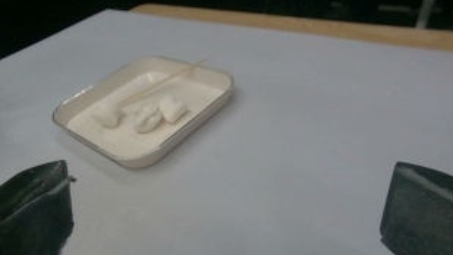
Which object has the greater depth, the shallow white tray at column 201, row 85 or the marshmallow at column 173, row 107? Looks like the shallow white tray.
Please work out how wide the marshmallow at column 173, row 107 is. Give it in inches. 1.0 inches, roughly.
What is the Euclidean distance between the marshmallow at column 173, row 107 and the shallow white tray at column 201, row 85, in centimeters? 6.5 centimeters
